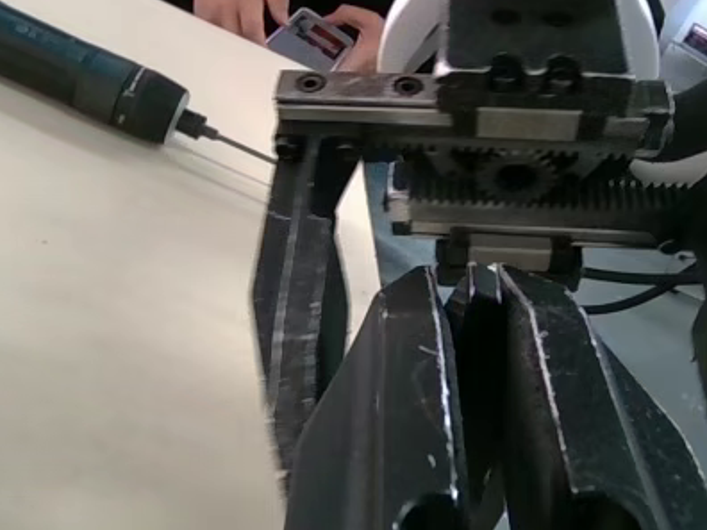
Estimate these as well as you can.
spatial distance pixel (632, 40) to the electric screwdriver at (13, 41)	0.37 m
3D distance between pixel (275, 248) and pixel (257, 304)	0.01 m
the electric screwdriver at (13, 41) depth estimate	0.39 m
